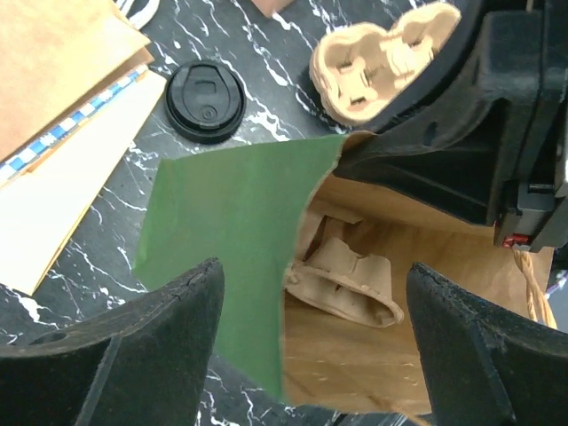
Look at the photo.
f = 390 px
Is the black lid at [205, 95] located on the left relative to the gripper in this image? Write 1 for yes and 0 for no.
1
To get my fingers lined up with the paper bag at [43, 52], which way and how far do I move sideways? (in cm) A rough figure will do. Leave out the unit. Count right as positive.
-26
Estimate depth: the black lid at [205, 95]. (in cm) A rough figure will do. Leave out the unit.
41
How far is the paper bag at [43, 52] beyond where the jaws currently end, along the gripper axis? (in cm) A rough figure will do. Leave out the unit.
26
